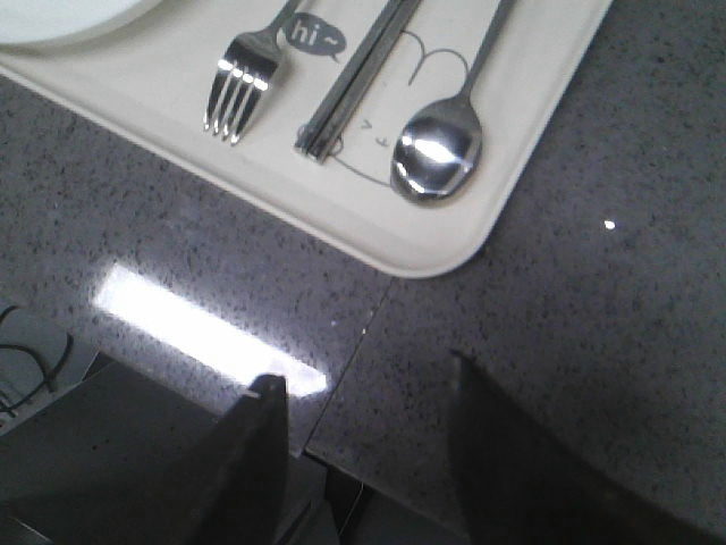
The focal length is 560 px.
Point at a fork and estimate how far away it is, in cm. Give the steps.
Pixel: (251, 59)
Endpoints: (224, 53), (272, 75)
Size in the image = sqrt((272 - 224)**2 + (75 - 53)**2) = 53 px
True size ~ 2.3 cm
Depth = focal length * true size / size in the image = 560 * 2.3 / 53 = 24.3 cm
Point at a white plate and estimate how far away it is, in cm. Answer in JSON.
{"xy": [28, 22], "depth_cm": 26.3}
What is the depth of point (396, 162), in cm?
24.6
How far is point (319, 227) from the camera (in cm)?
24.5
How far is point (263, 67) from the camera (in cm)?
24.5
